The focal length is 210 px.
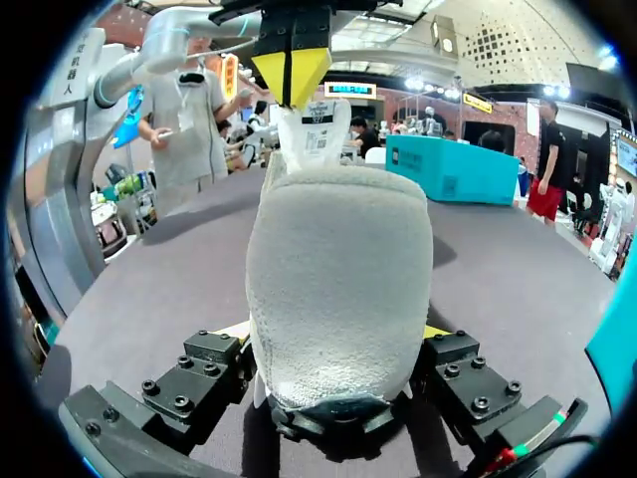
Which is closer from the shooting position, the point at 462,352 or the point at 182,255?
the point at 462,352

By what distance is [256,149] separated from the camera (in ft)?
9.694

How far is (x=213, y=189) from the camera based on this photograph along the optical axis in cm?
58.9

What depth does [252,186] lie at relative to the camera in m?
0.569

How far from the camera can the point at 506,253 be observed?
23.0 centimetres

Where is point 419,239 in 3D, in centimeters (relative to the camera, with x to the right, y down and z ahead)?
(2.8, -0.2, 6.3)

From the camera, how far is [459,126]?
4635 millimetres

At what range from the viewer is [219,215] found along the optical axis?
36.9 centimetres

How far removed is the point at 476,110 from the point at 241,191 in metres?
6.794

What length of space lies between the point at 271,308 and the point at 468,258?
25.3 cm

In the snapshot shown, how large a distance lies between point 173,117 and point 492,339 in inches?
44.84

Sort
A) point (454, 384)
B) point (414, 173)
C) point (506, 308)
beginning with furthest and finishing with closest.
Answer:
point (414, 173)
point (506, 308)
point (454, 384)

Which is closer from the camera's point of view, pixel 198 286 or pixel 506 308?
pixel 506 308

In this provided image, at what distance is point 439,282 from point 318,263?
177 mm

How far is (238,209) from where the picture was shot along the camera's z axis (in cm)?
39.6

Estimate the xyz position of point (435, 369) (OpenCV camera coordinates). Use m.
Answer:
(0.040, 0.049, 0.064)

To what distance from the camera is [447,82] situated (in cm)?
418.9

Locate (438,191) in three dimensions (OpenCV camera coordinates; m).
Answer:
(0.231, -0.116, 0.406)

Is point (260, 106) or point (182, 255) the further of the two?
point (260, 106)

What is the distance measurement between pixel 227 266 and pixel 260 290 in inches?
7.44

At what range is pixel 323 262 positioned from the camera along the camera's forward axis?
59 mm

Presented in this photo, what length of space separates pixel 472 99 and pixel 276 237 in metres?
6.684

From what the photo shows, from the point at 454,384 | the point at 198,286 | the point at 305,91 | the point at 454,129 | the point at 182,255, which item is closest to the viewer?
the point at 454,384
